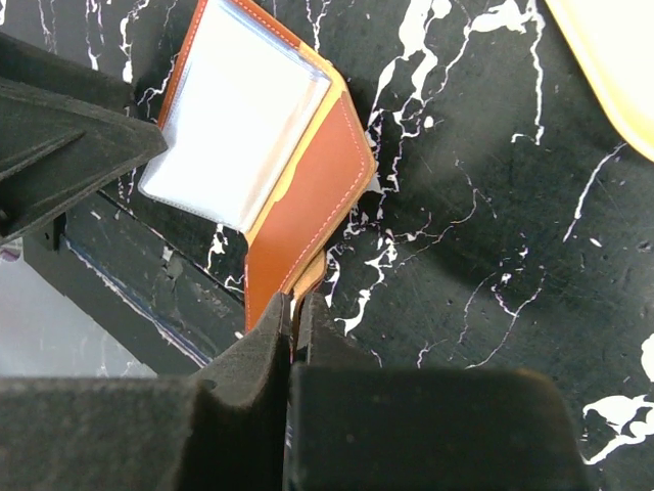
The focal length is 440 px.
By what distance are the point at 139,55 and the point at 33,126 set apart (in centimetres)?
10.7

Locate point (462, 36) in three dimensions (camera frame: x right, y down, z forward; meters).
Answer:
(0.052, -0.080, 0.170)

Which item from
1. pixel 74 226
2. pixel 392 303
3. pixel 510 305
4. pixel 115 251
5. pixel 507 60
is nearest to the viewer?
pixel 507 60

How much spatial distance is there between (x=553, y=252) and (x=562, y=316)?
2.8 cm

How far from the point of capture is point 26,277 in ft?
1.393

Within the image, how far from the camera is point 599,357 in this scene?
0.588 ft

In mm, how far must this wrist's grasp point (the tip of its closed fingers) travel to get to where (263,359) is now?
62

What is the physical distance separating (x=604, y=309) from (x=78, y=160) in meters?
0.225

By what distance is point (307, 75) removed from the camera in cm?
19.5

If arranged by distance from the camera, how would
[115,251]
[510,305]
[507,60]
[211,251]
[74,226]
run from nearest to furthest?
[507,60], [510,305], [211,251], [115,251], [74,226]

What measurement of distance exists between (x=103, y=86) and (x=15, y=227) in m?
0.118

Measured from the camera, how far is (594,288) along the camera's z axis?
0.567 ft

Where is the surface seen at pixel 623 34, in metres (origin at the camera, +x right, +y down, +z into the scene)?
(0.097, -0.069, 0.145)

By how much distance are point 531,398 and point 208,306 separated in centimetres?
28.2

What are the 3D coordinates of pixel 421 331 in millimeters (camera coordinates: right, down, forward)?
(46, 42, 218)

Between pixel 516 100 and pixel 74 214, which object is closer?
pixel 516 100

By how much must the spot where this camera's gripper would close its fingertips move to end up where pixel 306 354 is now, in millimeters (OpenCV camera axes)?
(5, 3, -58)

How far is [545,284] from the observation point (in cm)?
18.2

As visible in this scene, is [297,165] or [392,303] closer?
[297,165]

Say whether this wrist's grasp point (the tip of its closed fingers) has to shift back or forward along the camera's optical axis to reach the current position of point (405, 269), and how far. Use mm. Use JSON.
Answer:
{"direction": "forward", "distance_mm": 64}

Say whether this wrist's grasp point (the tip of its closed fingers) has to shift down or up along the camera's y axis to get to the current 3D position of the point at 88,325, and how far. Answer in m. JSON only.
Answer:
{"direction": "down", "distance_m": 0.052}

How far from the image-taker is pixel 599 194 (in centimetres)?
16.3

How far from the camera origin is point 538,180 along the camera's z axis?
0.172 meters

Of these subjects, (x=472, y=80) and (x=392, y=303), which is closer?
(x=472, y=80)

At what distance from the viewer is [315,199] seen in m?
0.176

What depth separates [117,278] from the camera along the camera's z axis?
1.128 feet
